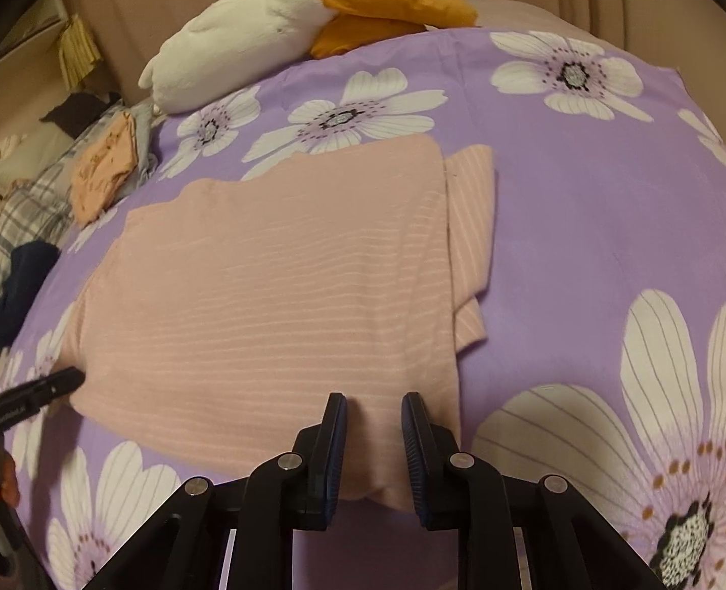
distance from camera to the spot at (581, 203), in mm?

Approximately 163 mm

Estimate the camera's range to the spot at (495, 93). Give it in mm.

Approximately 296 mm

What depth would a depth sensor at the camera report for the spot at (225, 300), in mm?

Approximately 180 mm

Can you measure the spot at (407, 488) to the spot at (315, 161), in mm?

Approximately 248 mm

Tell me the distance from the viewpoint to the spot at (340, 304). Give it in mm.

Approximately 148 mm

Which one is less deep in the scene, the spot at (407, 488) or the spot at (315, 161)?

The spot at (407, 488)

